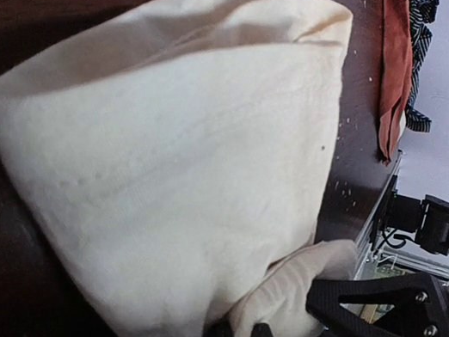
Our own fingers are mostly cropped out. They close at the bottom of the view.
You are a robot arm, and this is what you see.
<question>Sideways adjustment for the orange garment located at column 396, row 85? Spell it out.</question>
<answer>right by sixteen centimetres</answer>
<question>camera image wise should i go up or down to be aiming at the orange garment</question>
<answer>up</answer>
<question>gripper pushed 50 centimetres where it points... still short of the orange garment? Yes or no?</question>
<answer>no</answer>
